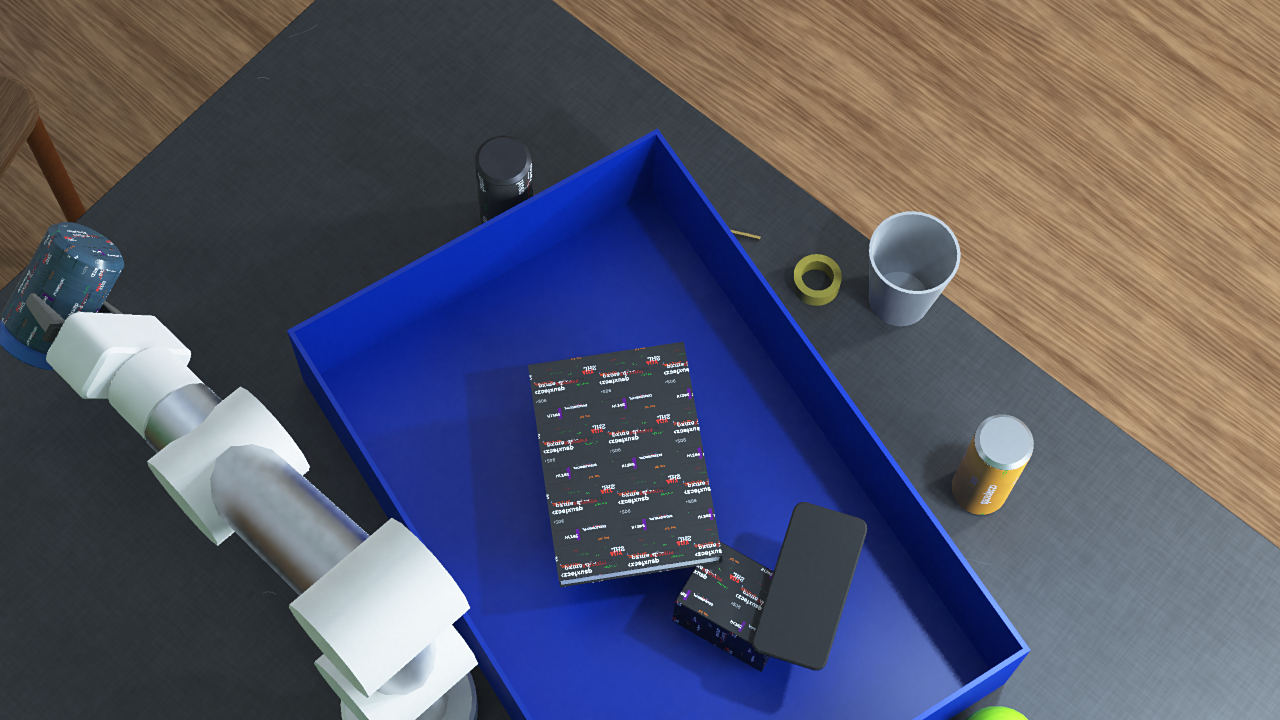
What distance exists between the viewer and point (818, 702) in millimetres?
1895

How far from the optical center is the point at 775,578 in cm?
185.1

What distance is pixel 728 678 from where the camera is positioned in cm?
190.2

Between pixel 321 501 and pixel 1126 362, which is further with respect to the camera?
pixel 1126 362

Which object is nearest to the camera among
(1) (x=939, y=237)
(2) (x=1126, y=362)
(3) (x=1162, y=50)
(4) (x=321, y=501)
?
(4) (x=321, y=501)

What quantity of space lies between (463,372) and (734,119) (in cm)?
118.7

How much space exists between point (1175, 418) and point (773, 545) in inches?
45.88

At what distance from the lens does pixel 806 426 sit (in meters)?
1.999

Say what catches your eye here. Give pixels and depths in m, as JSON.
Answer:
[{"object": "can", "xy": [992, 464], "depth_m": 1.851}, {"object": "jar", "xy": [62, 283], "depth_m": 1.820}]

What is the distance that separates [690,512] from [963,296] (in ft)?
3.993

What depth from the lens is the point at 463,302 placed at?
204.0 cm

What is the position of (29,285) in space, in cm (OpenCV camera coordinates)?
(-53.6, -6.5, 183.1)

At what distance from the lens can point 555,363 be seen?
194.3cm

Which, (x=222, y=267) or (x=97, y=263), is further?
(x=222, y=267)

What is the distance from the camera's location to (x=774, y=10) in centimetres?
317.1

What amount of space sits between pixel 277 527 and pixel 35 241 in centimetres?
151.1

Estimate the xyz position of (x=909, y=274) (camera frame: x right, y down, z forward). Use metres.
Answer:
(0.267, -0.085, 2.062)

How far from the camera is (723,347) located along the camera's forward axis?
2.028 meters
